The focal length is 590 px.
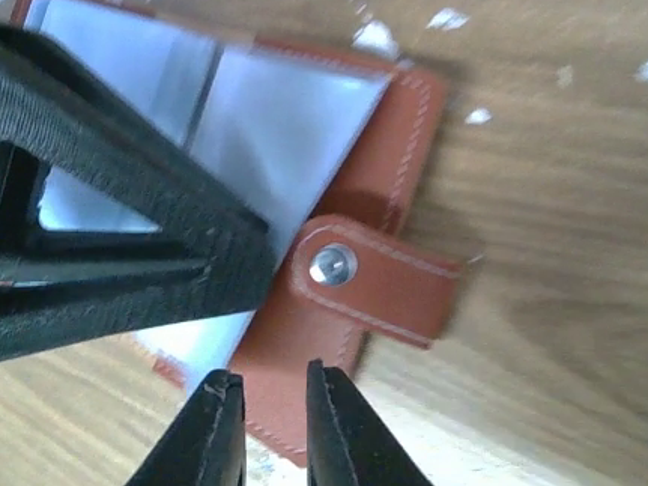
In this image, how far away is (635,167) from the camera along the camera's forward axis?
0.130 metres

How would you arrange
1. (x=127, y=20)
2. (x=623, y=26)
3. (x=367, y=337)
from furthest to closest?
(x=127, y=20), (x=367, y=337), (x=623, y=26)

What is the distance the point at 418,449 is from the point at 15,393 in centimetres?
14.8

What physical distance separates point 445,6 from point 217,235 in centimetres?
8.3

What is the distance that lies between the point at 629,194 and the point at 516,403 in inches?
2.05

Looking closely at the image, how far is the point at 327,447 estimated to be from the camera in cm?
7.9

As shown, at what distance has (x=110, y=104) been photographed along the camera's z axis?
0.445ft

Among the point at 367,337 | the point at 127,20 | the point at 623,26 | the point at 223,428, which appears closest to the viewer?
the point at 223,428

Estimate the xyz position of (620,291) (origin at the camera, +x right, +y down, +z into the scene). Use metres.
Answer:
(0.063, 0.010, 0.131)

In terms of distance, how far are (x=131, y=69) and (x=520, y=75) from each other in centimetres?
11.4

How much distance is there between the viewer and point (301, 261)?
0.461ft

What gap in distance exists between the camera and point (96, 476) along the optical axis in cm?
19.1

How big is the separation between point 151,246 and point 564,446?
0.105 metres

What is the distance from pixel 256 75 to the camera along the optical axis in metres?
0.160

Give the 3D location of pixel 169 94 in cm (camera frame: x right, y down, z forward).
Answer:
(-4.7, -4.5, 17.1)

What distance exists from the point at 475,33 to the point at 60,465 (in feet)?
0.614

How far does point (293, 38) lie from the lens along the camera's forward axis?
0.543ft

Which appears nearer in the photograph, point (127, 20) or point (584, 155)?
point (584, 155)

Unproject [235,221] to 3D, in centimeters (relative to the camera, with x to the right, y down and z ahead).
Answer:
(-1.9, -0.4, 12.1)

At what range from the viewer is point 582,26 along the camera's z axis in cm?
13.5

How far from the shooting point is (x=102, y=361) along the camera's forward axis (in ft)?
0.628
